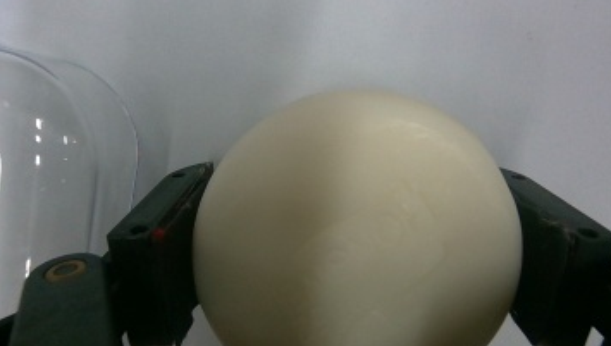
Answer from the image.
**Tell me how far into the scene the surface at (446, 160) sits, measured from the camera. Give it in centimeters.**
6.9cm

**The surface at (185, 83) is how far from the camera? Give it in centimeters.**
10.0cm

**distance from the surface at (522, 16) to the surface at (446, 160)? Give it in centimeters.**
5.5cm

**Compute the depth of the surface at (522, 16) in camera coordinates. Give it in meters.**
0.096m

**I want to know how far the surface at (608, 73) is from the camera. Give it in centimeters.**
9.8cm

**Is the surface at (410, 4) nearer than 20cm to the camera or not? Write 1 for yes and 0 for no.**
1

